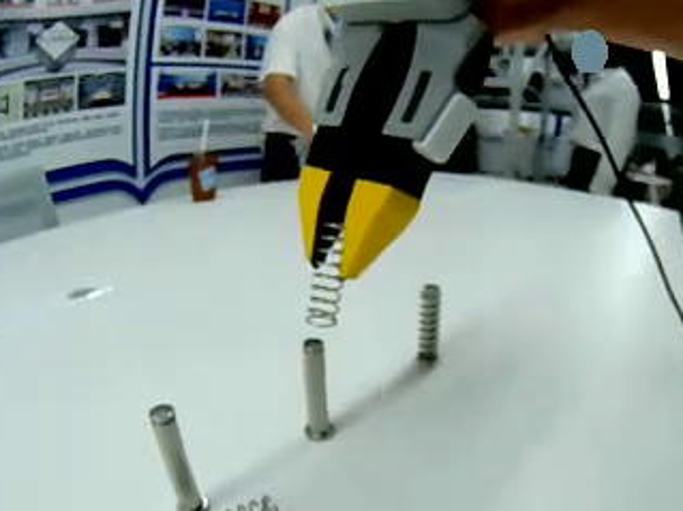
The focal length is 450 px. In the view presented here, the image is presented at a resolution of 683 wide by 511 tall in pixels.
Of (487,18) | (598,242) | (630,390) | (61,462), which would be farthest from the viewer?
(598,242)

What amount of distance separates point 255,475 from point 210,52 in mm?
2534

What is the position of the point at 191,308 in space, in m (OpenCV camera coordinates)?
(-0.148, 0.048, 0.427)

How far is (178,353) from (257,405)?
0.103 m

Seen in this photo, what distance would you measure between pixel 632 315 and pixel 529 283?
127mm

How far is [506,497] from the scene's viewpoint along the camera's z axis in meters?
0.186

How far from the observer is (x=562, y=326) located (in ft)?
1.241

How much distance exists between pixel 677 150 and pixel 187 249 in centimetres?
461.4

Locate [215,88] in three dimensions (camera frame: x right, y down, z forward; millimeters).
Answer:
(-738, -948, 2387)

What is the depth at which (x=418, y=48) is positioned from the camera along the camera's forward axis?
7.43 inches

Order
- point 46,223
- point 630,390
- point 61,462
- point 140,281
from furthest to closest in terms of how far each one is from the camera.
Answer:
point 46,223, point 140,281, point 630,390, point 61,462

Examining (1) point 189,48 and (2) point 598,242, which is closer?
(2) point 598,242

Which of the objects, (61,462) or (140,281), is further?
(140,281)

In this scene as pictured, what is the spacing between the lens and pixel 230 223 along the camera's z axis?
2.703 ft

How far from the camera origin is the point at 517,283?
0.490m

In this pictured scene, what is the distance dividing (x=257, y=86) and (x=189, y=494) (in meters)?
2.706

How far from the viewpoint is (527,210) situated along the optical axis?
38.87 inches

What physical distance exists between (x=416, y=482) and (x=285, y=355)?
159 mm

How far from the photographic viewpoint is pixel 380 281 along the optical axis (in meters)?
0.496

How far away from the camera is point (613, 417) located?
0.781ft

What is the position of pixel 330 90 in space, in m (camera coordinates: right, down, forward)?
(-0.008, -0.084, 0.220)

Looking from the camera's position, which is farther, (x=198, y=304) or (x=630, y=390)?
(x=198, y=304)

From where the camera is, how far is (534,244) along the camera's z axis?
0.669m
